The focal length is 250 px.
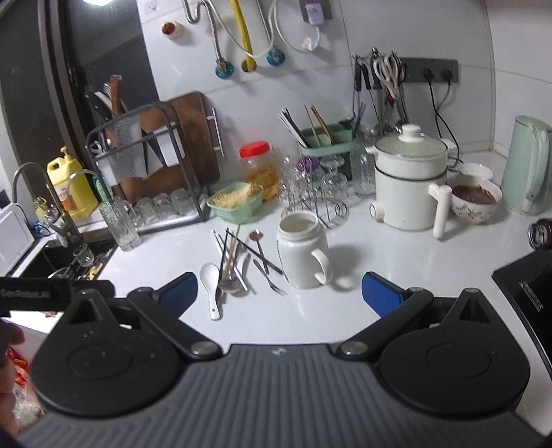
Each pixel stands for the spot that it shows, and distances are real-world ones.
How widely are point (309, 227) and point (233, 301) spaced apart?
7.79 inches

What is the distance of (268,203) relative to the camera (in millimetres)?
752

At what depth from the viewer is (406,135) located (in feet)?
1.513

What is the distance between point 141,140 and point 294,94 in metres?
0.457

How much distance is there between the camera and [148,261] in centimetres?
60.8

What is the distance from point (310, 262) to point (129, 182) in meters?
0.677

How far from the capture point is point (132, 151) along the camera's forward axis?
2.023 feet

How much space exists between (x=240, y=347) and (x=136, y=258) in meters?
0.709

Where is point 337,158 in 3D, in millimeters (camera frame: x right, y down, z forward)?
(140, -131, 600)

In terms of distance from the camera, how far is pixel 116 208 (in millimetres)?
638

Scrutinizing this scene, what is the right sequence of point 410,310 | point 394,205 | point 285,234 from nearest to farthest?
point 410,310 < point 285,234 < point 394,205

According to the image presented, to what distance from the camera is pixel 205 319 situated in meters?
0.419

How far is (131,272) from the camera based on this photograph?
0.578m

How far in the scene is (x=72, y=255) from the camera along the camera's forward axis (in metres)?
0.756

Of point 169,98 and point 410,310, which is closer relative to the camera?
point 410,310

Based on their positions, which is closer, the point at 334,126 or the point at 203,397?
the point at 203,397

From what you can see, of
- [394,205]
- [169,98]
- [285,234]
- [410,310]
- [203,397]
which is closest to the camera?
[203,397]

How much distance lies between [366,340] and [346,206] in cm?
60.7

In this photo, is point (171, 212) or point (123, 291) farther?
point (171, 212)

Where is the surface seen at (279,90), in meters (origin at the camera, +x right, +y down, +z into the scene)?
(-0.003, -0.362, 0.695)

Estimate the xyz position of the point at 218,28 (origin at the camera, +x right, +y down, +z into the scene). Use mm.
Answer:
(-177, -530, 579)

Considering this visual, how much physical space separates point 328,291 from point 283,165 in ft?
1.261

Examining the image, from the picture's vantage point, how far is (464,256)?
39.8cm
